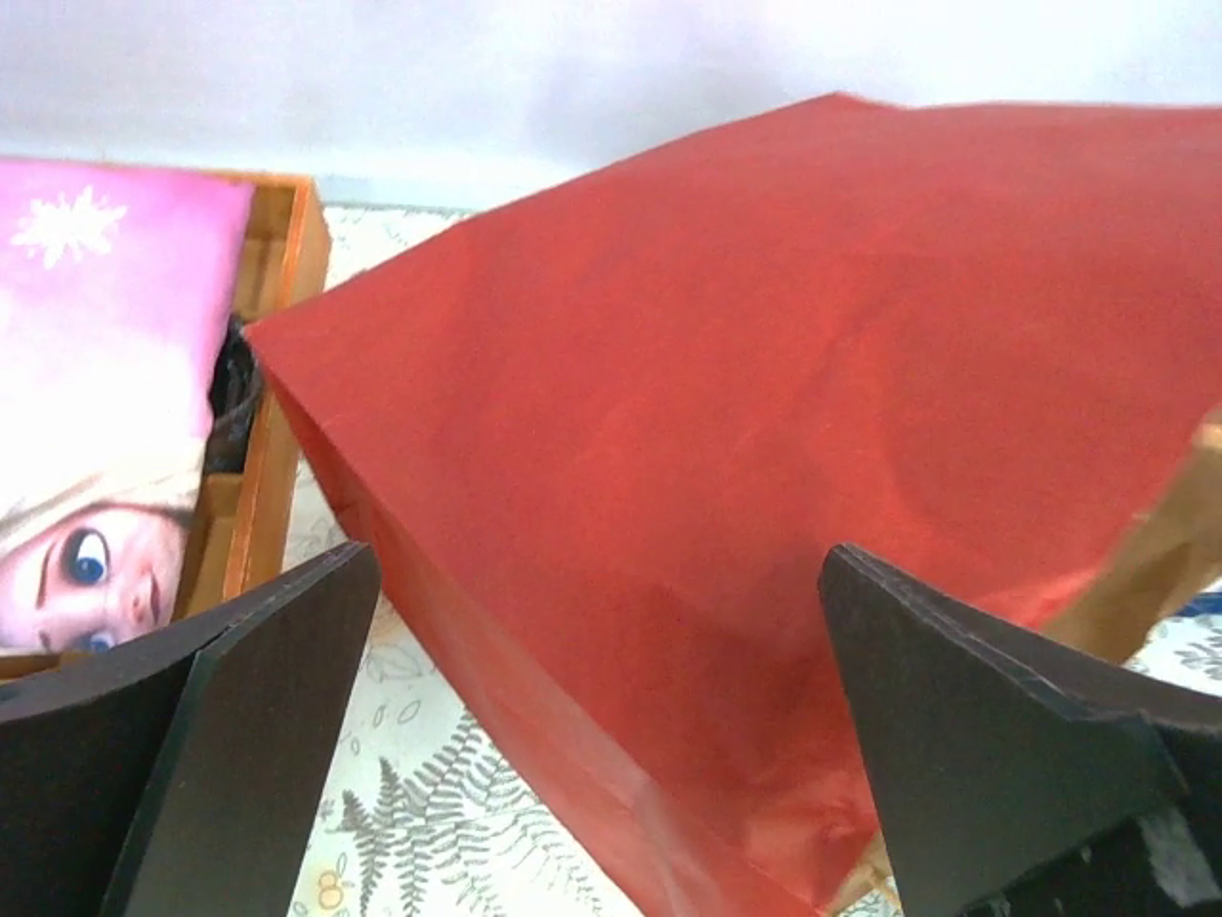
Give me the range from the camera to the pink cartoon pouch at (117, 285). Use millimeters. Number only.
295

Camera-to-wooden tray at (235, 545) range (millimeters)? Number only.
302

